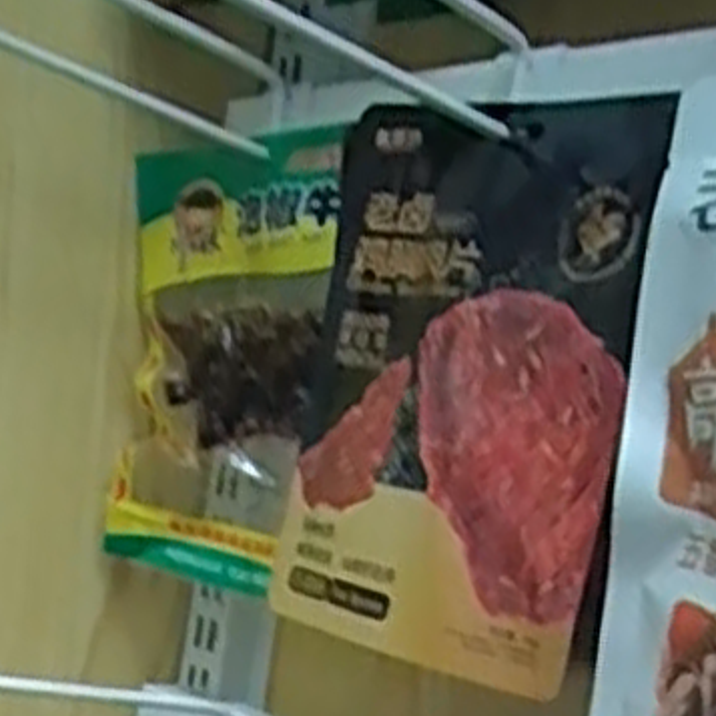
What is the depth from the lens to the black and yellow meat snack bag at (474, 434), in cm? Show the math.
Opposite edges: (540, 101), (439, 674)
True size across the line of sight ≈ 21.1 cm
Size in pixels = sqrt((540 - 439)^2 + (674 - 101)^2) = 582 px
Focal length ≈ 1410 px
Distance from the camera = focal length * true size / size in pixels = 1410 * 21.1 / 582 = 51.1 cm
